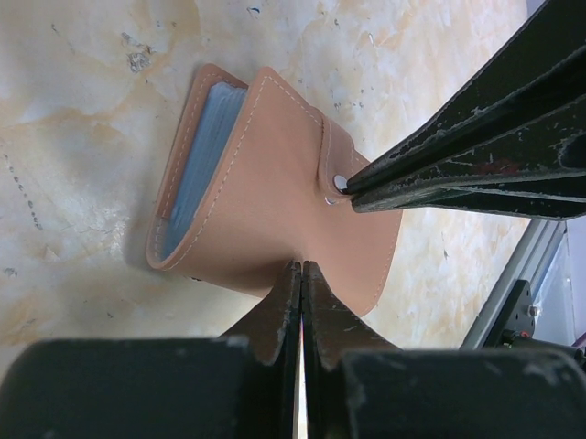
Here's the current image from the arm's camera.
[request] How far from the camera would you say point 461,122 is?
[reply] Measured from the camera, point 461,122 is 11.0 cm away.
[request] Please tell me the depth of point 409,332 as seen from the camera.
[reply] Point 409,332 has a depth from the camera of 26.0 cm.
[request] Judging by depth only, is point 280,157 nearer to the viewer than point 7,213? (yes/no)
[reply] No
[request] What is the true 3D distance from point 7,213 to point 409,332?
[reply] The real-world distance between point 7,213 and point 409,332 is approximately 23.0 cm.
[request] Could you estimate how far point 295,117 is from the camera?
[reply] Judging by eye, point 295,117 is 14.3 cm from the camera.
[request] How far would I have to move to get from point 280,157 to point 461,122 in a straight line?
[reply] The distance of point 280,157 from point 461,122 is about 5.9 cm.
